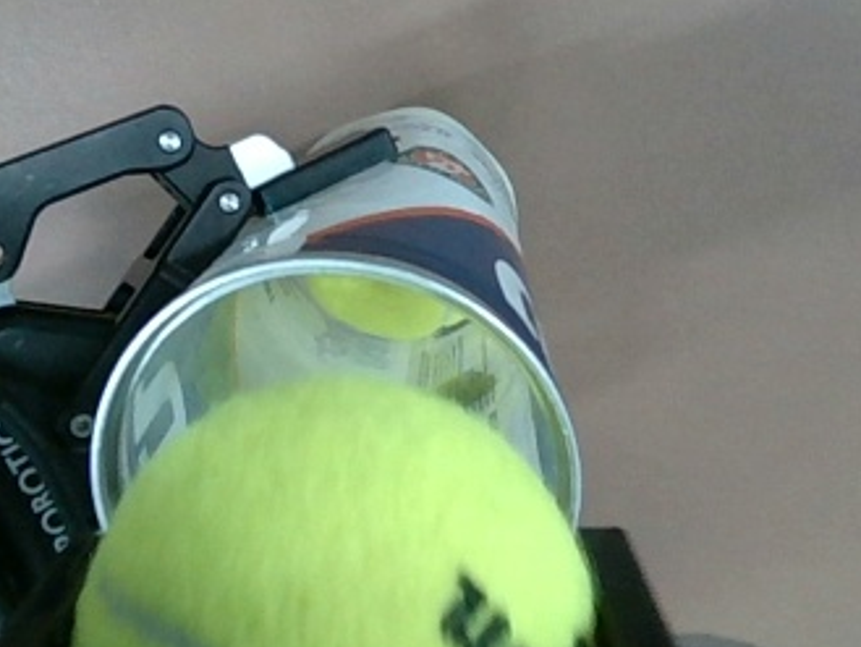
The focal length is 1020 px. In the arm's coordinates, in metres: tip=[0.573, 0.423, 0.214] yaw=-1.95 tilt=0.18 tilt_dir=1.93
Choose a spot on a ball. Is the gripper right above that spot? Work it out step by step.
Ball: at (333, 601)
Spot straight below the gripper: (459, 225)
Offset right in the picture ≈ 0.007 m, after correcting for the viewing angle (in raw pixels, the point is left of the landing spot)
Offset up in the picture ≈ 0.028 m, after correcting for the viewing angle (in raw pixels, the point is below the landing spot)
Picture right, in the arm's axes = (cos(yaw), sin(yaw)) = (cos(-1.95), sin(-1.95)) = (-0.370, -0.929)
Picture up, in the arm's axes = (-sin(yaw), cos(yaw)) = (0.929, -0.370)
Move = offset right * picture right + offset up * picture up = 0.007 * (-0.370, -0.929) + 0.028 * (0.929, -0.370) = (0.023, -0.017) m
New position = tip + move = (0.573, 0.423) + (0.023, -0.017) = (0.596, 0.406) m
Length of the move = sqrt(0.023^2 + (-0.017)^2) = 0.029 m
Lined up (within 0.02 m)? 0.029 >= 0.02, so no
